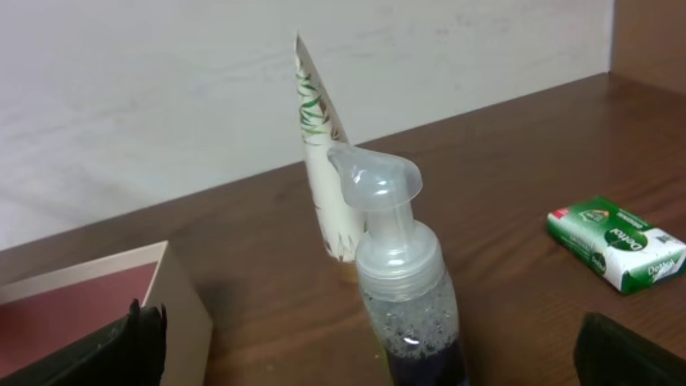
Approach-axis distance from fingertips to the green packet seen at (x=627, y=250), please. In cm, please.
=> 18.4 centimetres.
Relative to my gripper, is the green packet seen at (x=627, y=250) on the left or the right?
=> Right.
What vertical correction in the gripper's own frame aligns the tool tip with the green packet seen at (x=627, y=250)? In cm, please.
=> 9.2 centimetres down.
